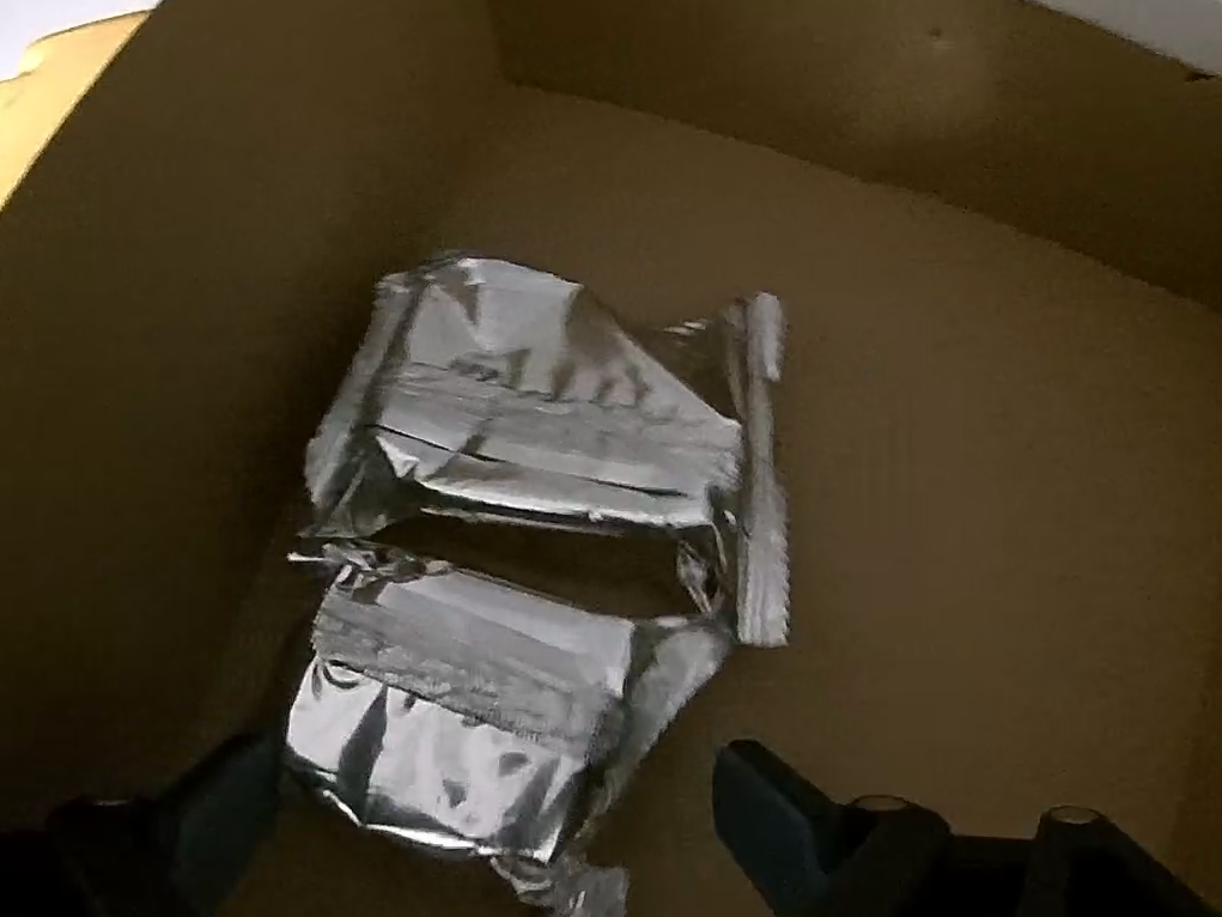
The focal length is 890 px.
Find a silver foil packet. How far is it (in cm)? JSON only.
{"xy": [462, 714], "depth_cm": 13.5}
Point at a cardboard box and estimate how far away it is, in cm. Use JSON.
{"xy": [1114, 400], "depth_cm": 18.8}
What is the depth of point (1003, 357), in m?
0.196
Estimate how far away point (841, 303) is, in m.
0.205
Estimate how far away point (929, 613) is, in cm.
18.1
